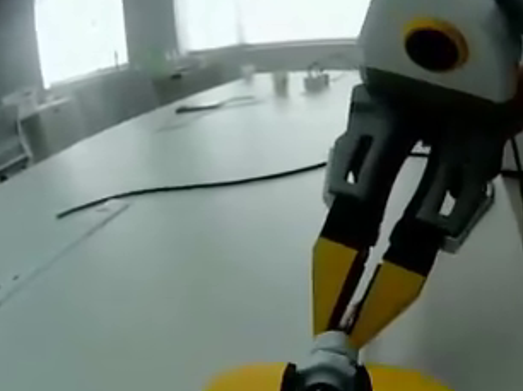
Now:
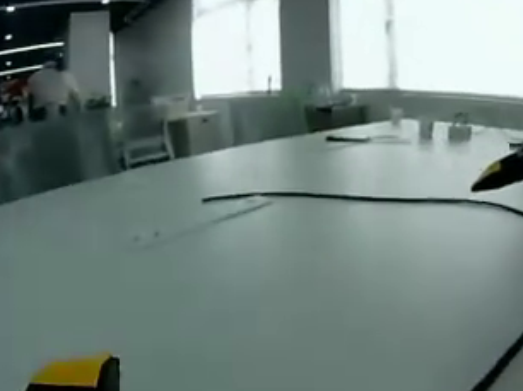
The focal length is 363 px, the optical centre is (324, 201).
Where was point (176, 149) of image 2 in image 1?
[34, 147]
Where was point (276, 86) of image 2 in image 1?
[122, 59]
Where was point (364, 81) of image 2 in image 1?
[212, 40]
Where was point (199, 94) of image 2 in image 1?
[48, 83]
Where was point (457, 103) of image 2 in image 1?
[310, 50]
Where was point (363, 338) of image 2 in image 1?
hidden
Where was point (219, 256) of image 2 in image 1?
[86, 293]
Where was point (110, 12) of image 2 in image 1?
out of view
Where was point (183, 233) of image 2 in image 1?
[45, 268]
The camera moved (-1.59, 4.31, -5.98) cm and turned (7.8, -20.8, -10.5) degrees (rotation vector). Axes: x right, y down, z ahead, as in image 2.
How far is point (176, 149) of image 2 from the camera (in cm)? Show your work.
Match in image 1: (34, 147)
Lens distortion: too large to triangulate
Depth by eye ≈ 347.6 cm
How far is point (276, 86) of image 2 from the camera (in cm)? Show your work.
Match in image 1: (122, 59)
Lens distortion: too large to triangulate
Depth by eye ≈ 361.2 cm
